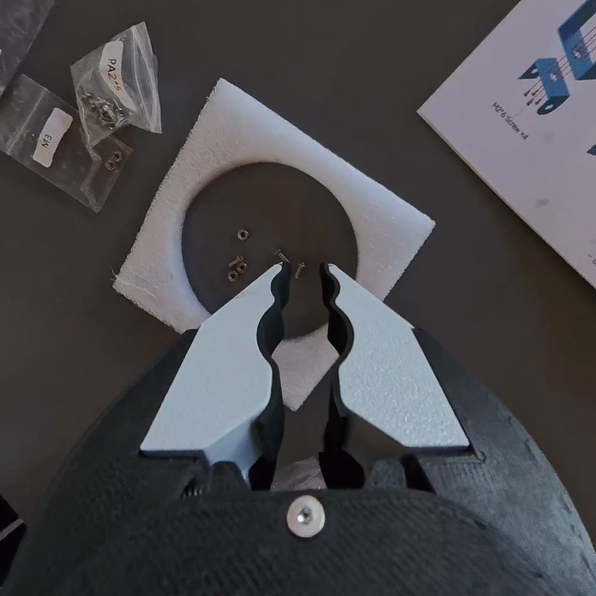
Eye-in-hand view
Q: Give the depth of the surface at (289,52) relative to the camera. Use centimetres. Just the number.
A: 15
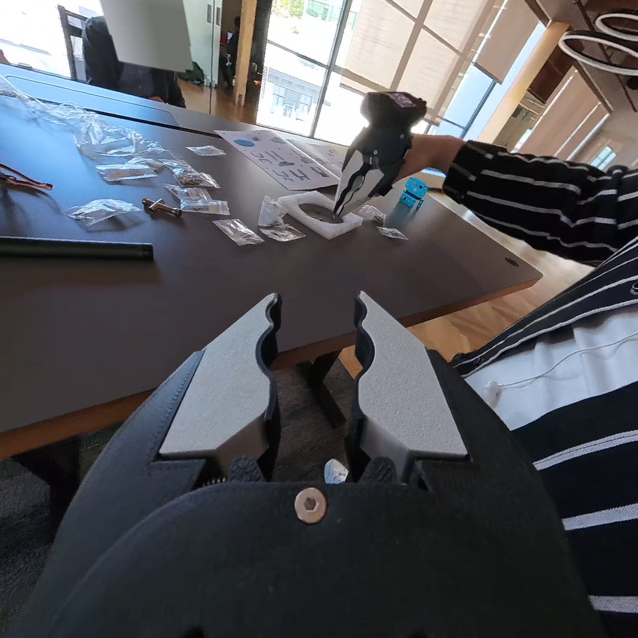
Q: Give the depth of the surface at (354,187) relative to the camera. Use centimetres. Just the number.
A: 48
